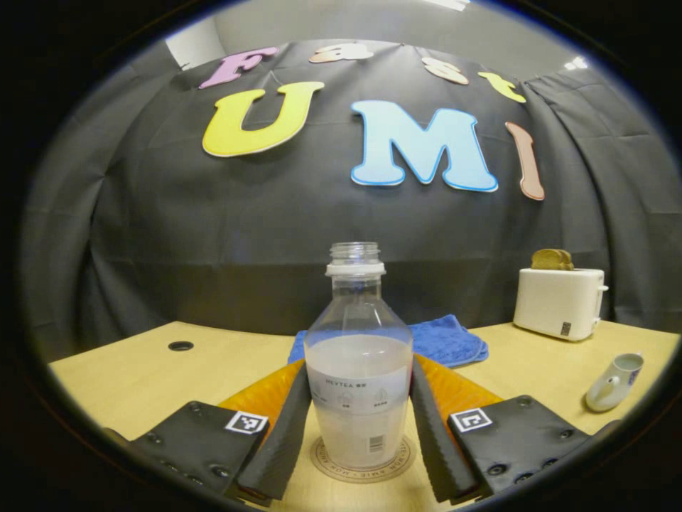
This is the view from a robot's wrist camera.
Operator: From where this photo was taken, how far away is the surface at column 513, row 279?
Robot: The distance from the camera to the surface at column 513, row 279 is 48.2 centimeters.
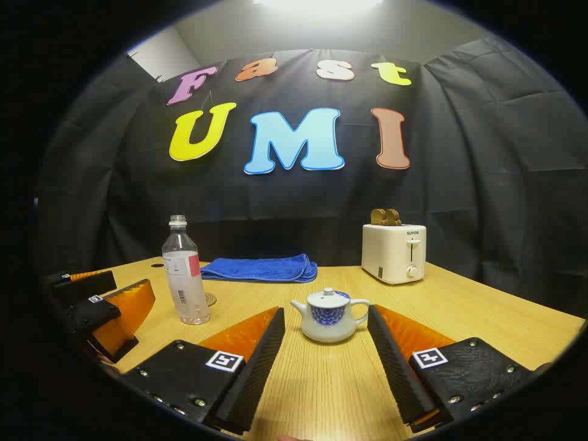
Operator: From where this photo was taken, how far away is the surface at column 222, row 175?
Robot: The distance from the camera to the surface at column 222, row 175 is 69.3 centimeters.
